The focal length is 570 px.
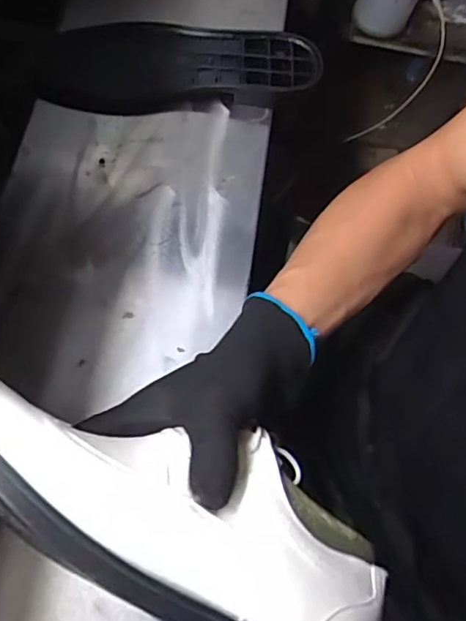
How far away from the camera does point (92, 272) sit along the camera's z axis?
49.2 cm

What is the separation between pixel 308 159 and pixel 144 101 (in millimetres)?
587

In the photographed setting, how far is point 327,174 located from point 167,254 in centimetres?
67.6

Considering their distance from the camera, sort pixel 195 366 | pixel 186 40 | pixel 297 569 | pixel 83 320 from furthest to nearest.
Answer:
pixel 186 40, pixel 83 320, pixel 195 366, pixel 297 569

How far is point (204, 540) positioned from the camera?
30.9 centimetres

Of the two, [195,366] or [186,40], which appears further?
[186,40]

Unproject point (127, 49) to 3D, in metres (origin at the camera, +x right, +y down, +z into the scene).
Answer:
(-0.106, -0.261, 0.545)

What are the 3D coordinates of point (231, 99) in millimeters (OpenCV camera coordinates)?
(-2, -215, 563)

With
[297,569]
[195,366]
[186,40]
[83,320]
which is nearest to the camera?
[297,569]

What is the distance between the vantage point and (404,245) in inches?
18.11

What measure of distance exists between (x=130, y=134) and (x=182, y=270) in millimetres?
146

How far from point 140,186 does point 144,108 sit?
0.089 m

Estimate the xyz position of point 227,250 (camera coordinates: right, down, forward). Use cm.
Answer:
(-0.5, -5.6, 52.2)

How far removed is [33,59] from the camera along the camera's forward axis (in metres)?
0.548

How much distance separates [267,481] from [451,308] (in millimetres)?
184

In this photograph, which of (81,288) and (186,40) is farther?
(186,40)

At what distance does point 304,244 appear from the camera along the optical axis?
0.447 meters

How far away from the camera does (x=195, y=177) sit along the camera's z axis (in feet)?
1.756

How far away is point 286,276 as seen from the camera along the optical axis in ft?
1.402

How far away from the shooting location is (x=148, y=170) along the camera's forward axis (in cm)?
52.9

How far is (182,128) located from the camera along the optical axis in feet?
1.824

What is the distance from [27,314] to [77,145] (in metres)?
0.166

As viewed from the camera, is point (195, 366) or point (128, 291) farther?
point (128, 291)
